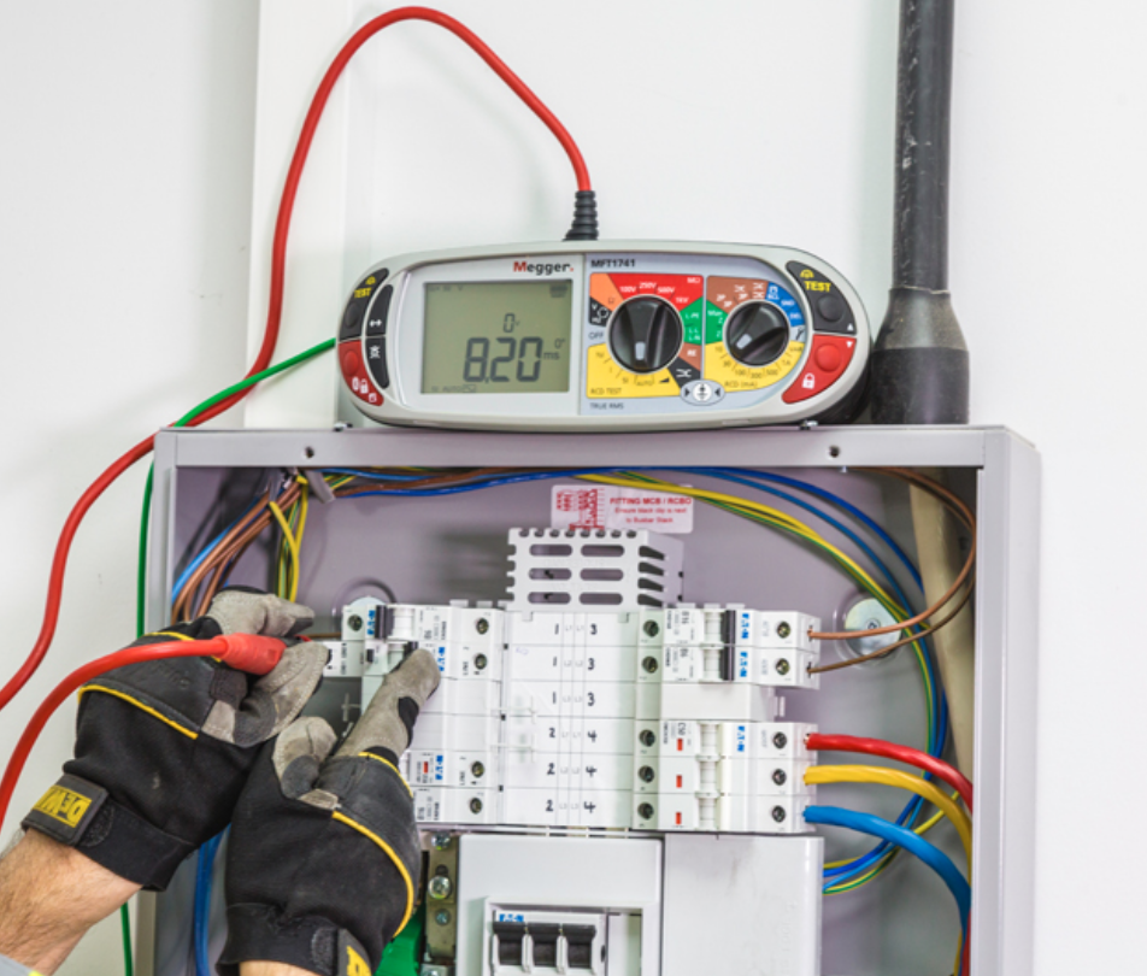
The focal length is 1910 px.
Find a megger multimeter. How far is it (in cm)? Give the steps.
Pixel: (603, 339)
Endpoints: (339, 339), (866, 335)
Span in the image = √((866 − 339)² + (339 − 335)²) = 527 px
Real span ≈ 29.5 cm
Depth = focal length × real span ÷ span in the image = 1910 × 29.5 ÷ 527 = 106.9 cm
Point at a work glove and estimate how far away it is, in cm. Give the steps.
Pixel: (175, 742)
Endpoints: (81, 851), (298, 605)
Span in the image = √((298 − 81)² + (851 − 605)²) = 328 px
Real span ≈ 17.9 cm
Depth = focal length × real span ÷ span in the image = 1910 × 17.9 ÷ 328 = 104.2 cm
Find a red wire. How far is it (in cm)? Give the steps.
Pixel: (899, 757)
Endpoints: (813, 733), (970, 782)
Span in the image = √((970 − 813)² + (782 − 733)²) = 164 px
Real span ≈ 9.1 cm
Depth = focal length × real span ÷ span in the image = 1910 × 9.1 ÷ 164 = 106.0 cm
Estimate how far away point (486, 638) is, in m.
1.09
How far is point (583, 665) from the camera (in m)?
1.08
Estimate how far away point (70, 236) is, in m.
1.32
